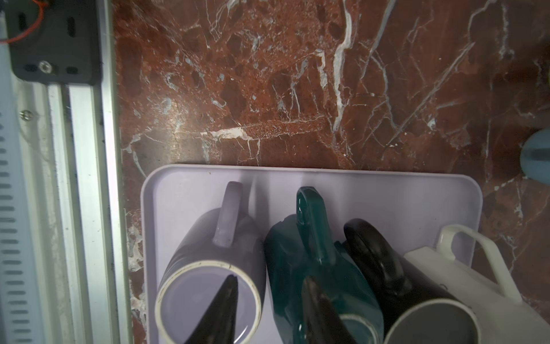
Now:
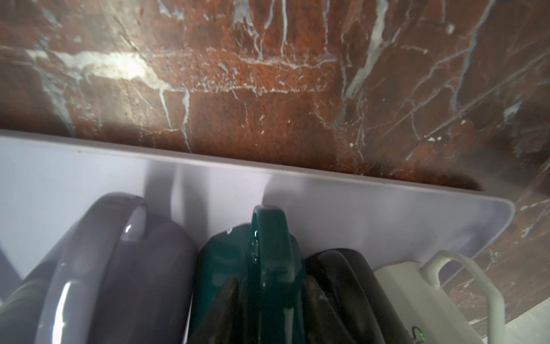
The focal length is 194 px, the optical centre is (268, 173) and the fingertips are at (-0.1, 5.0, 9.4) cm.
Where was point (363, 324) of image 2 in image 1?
[380, 248]
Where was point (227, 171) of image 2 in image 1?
[279, 173]
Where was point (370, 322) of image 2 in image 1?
[386, 248]
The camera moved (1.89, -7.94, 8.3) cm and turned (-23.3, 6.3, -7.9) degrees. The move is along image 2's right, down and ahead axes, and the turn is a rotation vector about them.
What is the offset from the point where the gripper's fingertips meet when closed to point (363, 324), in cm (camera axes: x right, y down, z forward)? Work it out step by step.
Match in image 1: (380, 248)
Lens distortion: small
With the camera's turn undone = (380, 248) rotated by (23.3, -6.3, 7.9) degrees = (341, 176)
Parallax in y = 176 - 324 = -148 px
Pixels from centre = 176 - 173 = 3 px
Depth = (focal length * move down - pixels from centre * move ahead) / parallax = (194 * (-7.94) - 3 * 8.3) / (-148) = (-1540.36 - 24.9) / (-148) = -1565.26 / (-148) = 10.6 cm
Right of the camera ~ 5.2 cm
Down from the camera ~ 7.8 cm
From the fingertips = (right, down, depth) - fingertips = (5.2, 7.8, 10.6) - (-0.1, 5.0, 9.4) = (5.3, 2.8, 1.2) cm
Is that point where the fingertips would close? no
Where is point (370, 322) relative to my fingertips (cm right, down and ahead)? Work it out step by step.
Match in image 1: (386, 248)
Lens distortion: small
With the camera's turn undone = (386, 248) rotated by (23.3, -6.3, 7.9) degrees = (346, 176)
Parallax in y = 176 - 322 = -146 px
Pixels from centre = 176 - 173 = 3 px
Depth = (focal length * move down - pixels from centre * move ahead) / parallax = (194 * (-7.94) - 3 * 8.3) / (-146) = (-1540.36 - 24.9) / (-146) = -1565.26 / (-146) = 10.7 cm
Right of the camera ~ 5.7 cm
Down from the camera ~ 7.7 cm
From the fingertips = (right, down, depth) - fingertips = (5.7, 7.7, 10.7) - (-0.1, 5.0, 9.4) = (5.8, 2.7, 1.3) cm
Is that point where the fingertips would close? no
